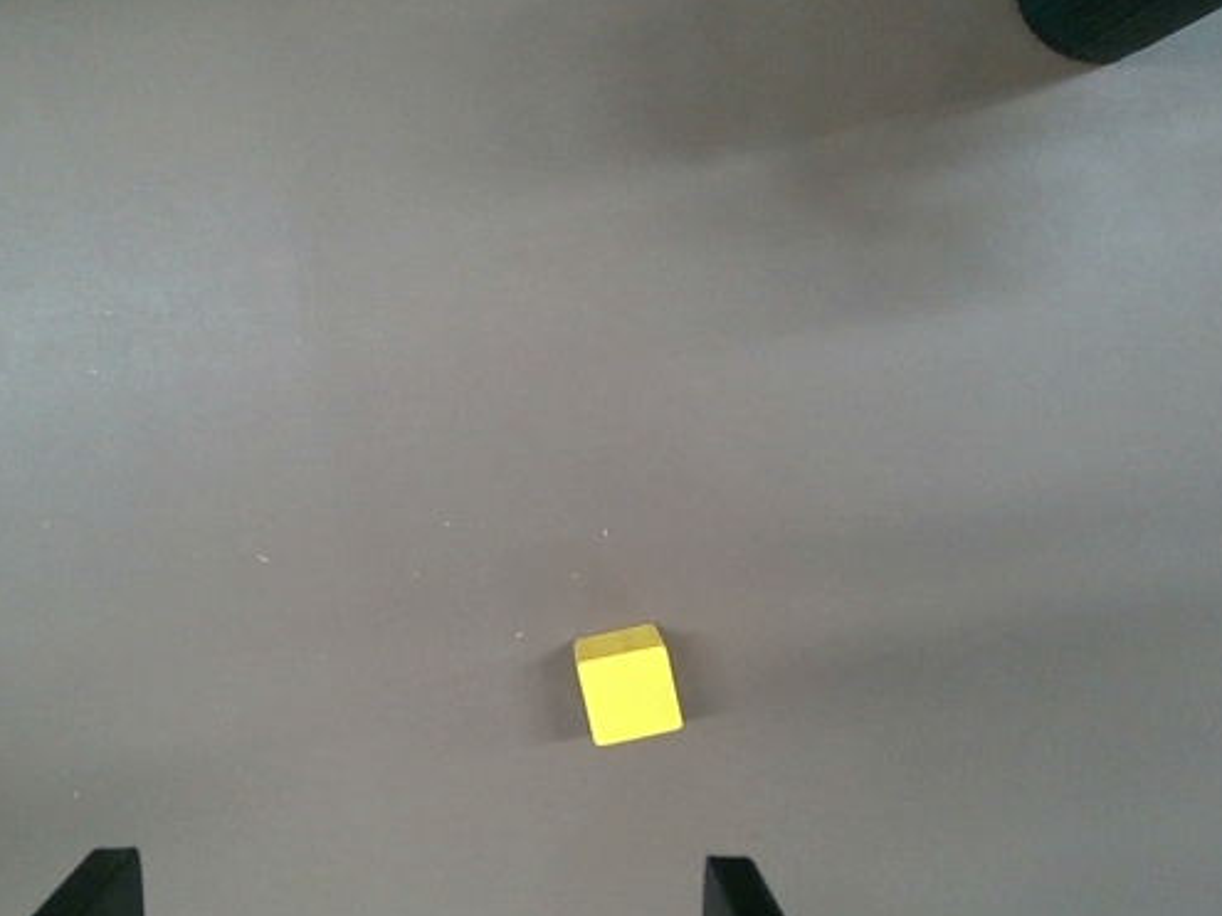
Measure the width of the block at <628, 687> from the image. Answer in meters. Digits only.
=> 0.052
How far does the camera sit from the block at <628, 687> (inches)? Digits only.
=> 20.4
